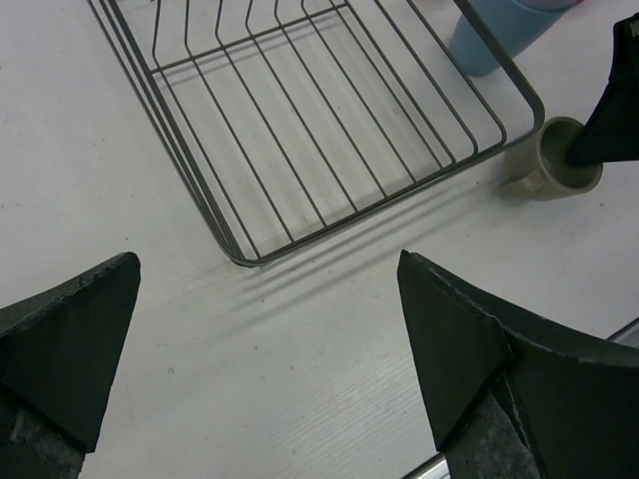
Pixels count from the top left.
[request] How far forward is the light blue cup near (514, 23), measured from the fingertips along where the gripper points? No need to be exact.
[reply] approx. 0.28 metres
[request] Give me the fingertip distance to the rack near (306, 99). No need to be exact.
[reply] approx. 0.30 metres
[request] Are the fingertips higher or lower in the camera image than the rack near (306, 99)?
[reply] lower
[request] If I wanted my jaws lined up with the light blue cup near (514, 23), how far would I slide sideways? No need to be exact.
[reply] 0.20 metres to the right
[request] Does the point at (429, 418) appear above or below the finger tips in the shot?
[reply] below
